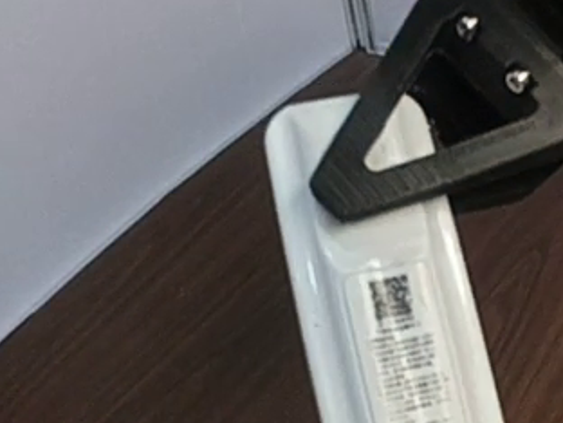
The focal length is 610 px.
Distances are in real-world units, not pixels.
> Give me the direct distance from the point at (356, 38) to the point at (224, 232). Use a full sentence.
The 3D distance between the point at (356, 38) and the point at (224, 232) comes to 480 millimetres.
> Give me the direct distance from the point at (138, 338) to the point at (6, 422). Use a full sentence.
The 3D distance between the point at (138, 338) and the point at (6, 422) comes to 161 millimetres.
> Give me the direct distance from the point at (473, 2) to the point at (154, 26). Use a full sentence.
The 3D distance between the point at (473, 2) and the point at (154, 26) comes to 615 millimetres.
